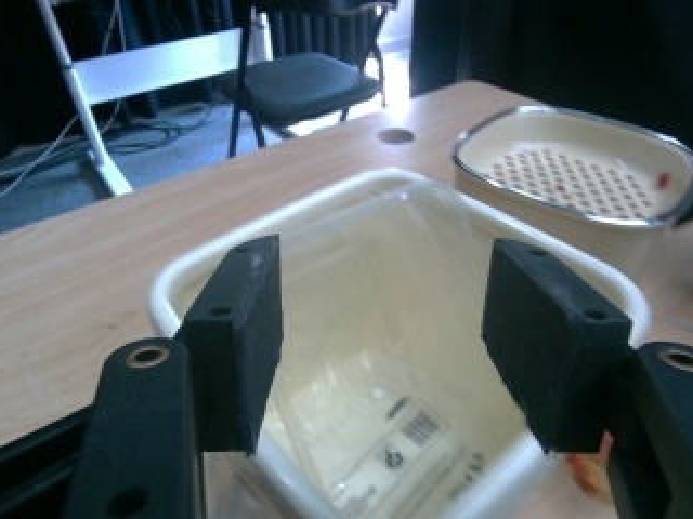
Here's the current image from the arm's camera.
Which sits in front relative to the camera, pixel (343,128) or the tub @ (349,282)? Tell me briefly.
The tub @ (349,282) is in front.
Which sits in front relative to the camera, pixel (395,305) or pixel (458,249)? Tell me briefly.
Pixel (458,249) is in front.
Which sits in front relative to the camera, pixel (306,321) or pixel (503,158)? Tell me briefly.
Pixel (306,321) is in front.
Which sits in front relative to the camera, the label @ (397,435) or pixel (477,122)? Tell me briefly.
The label @ (397,435) is in front.
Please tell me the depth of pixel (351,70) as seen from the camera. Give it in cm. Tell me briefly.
The camera is 130.9 cm from pixel (351,70).
